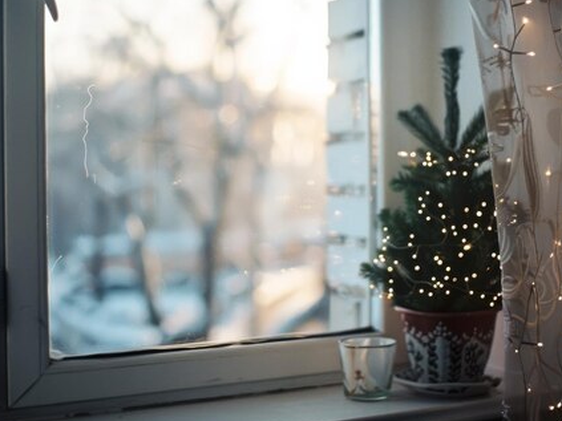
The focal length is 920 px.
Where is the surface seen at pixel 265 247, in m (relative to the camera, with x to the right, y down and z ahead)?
(-0.03, 0.07, 1.68)

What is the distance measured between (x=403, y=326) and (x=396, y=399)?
0.15m

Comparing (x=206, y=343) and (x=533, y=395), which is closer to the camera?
(x=533, y=395)

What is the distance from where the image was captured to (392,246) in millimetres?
1577

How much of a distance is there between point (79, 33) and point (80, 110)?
5.0 inches

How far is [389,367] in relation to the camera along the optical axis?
1578 mm

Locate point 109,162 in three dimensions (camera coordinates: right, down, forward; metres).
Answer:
(-0.29, -0.08, 1.56)

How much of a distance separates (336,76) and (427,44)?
0.22m

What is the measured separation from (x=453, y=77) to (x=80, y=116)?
0.64 meters

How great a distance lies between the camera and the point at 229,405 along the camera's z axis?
1.56m

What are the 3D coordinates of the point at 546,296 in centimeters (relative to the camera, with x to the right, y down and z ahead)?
(39, 13, 135)

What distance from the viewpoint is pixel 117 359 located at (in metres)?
1.54

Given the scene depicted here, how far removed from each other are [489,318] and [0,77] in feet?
2.97

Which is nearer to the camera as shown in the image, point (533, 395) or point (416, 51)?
point (533, 395)

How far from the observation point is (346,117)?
1.79 m

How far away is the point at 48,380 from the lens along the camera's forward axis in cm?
148

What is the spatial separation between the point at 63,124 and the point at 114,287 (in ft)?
0.93

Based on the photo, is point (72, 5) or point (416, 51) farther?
point (416, 51)

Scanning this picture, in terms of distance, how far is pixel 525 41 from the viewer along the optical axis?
134 centimetres

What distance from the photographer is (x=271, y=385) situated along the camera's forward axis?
1.65m

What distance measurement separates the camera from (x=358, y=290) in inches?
70.2
